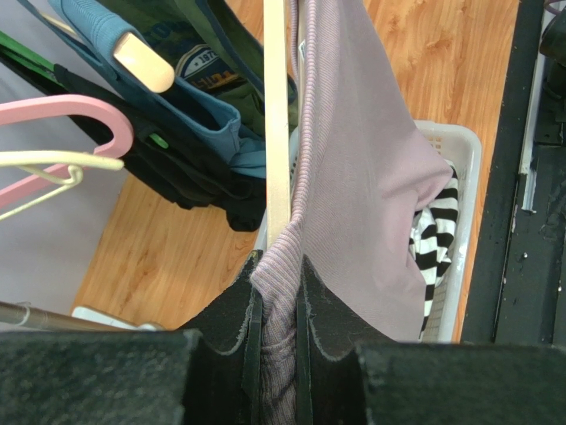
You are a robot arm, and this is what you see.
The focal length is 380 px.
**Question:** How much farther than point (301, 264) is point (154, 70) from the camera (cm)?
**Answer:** approx. 19.3 cm

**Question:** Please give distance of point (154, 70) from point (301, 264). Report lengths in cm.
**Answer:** approx. 26.1 cm

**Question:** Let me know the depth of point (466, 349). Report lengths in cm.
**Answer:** approx. 3.4 cm

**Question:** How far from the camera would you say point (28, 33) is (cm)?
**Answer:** approx. 62.3 cm

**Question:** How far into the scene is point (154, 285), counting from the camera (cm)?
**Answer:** approx. 71.4 cm

